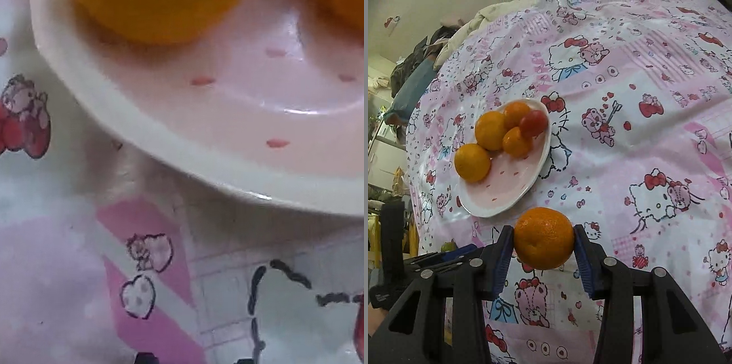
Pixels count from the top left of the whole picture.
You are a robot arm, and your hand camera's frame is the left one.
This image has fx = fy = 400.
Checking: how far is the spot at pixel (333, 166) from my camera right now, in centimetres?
12.9 centimetres

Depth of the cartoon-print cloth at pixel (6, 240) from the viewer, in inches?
4.7 inches

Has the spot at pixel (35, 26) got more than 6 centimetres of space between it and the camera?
yep

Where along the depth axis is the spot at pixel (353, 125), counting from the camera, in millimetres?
144 millimetres

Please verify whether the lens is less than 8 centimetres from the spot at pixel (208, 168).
nope

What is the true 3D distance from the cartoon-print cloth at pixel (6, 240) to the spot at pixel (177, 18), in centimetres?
8.9 centimetres

